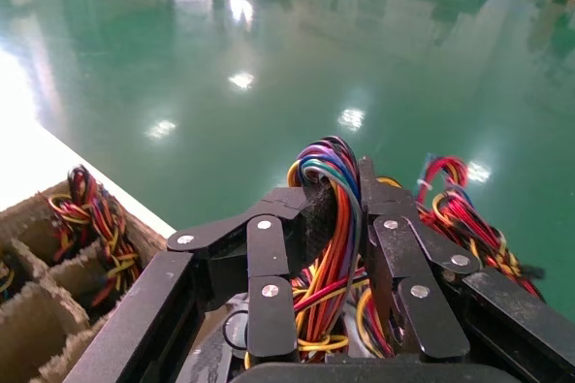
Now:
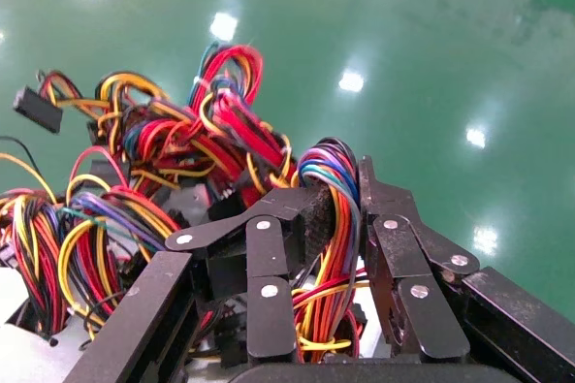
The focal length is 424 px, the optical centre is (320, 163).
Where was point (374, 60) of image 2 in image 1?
[503, 151]
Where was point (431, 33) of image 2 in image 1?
[566, 123]
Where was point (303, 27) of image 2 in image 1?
[432, 119]
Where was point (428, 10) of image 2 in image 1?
[561, 100]
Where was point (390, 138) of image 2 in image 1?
[525, 230]
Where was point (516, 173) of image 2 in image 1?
out of view
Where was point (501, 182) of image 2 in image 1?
out of view
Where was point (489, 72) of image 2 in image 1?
out of view
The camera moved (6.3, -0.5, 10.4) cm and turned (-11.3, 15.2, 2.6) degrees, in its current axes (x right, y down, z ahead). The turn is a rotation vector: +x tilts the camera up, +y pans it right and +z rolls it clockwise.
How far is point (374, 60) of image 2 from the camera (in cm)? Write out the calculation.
Match in image 1: (503, 151)
Lens distortion: small
Without the rotation = (503, 151) rotated by (11.3, -15.2, -2.6) degrees = (381, 64)
Parallax in x = 381 - 374 = 7 px, too small to triangulate
Depth ≈ 215.0 cm
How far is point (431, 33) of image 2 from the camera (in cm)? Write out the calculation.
Match in image 1: (566, 123)
Lens distortion: small
Without the rotation = (566, 123) rotated by (11.3, -15.2, -2.6) degrees = (435, 36)
Parallax in x = 435 - 431 = 4 px, too small to triangulate
Depth ≈ 244.8 cm
